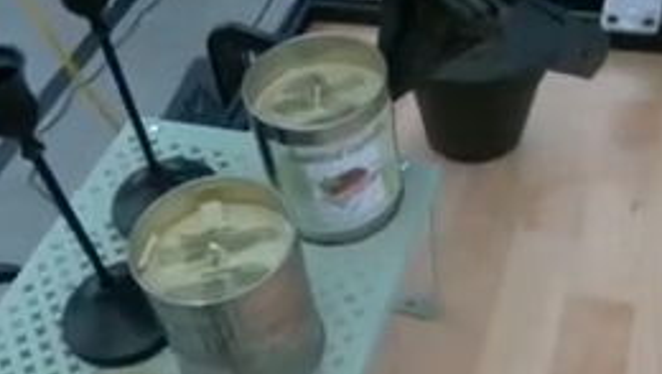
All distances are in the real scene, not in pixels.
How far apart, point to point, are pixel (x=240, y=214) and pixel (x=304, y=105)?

Roughly 3.0 inches.

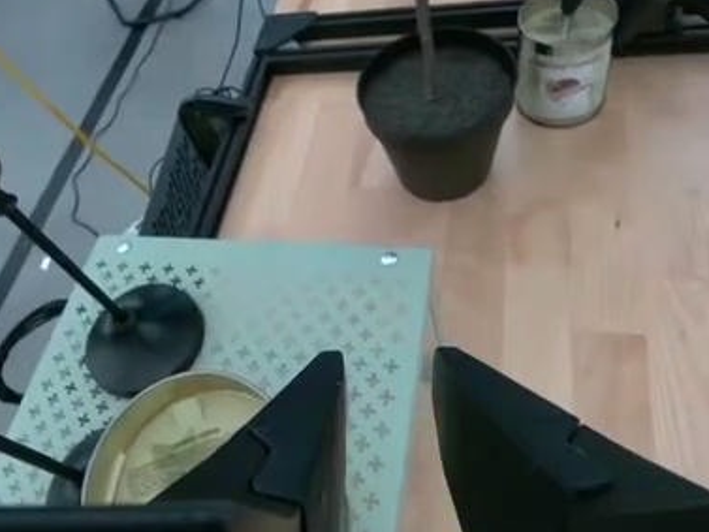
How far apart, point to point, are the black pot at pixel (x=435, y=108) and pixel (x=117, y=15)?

Roughly 91.9 inches.

